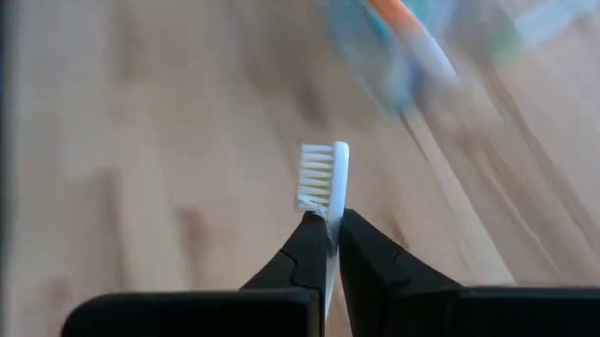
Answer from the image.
Is the loose toothbrush near column 329, row 176 less than 0.06 m away from where the picture was taken? True or false? Answer: false
Is point column 543, row 76 less than 0.5 m away from where the picture was taken? True or false? Answer: true
Is point column 528, row 261 less than 0.4 m away from where the picture was taken? True or false? Answer: true
Is point column 183, row 160 less than 0.44 m away from where the picture was taken? True or false? Answer: true
Is point column 273, row 91 less than 0.5 m away from where the picture was taken? True or false? Answer: true
Is point column 152, row 77 less than 0.53 m away from where the picture was taken? True or false? Answer: true
Give me the range from the camera to point column 95, row 14. Answer in m. Answer: approx. 0.307 m
